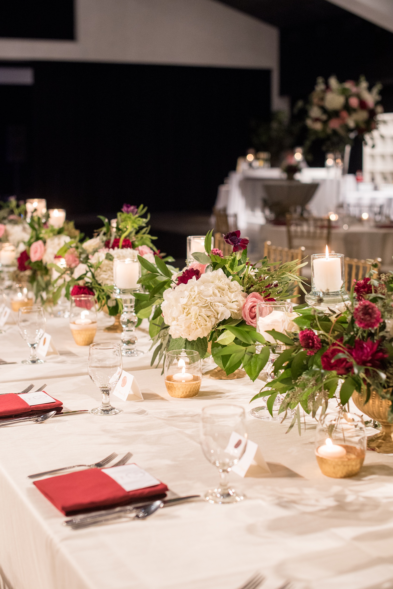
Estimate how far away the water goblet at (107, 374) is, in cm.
322.3
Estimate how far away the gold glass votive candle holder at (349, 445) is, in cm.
290.8
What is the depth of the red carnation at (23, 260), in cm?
467.6
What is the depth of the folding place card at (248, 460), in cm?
292.8
